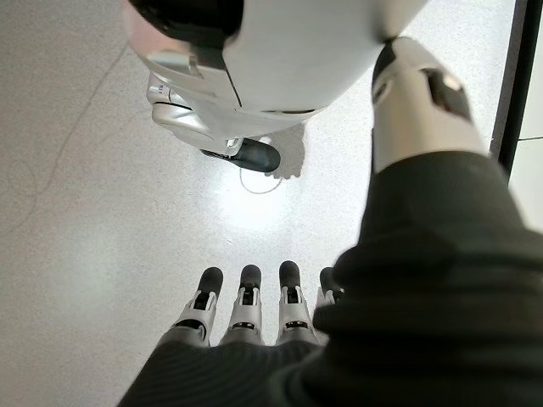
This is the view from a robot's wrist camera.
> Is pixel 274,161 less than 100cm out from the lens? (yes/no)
Yes.
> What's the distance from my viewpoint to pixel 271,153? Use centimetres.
50.8cm, roughly.
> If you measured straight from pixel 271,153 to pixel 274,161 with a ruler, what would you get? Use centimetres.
I get 1.6cm.
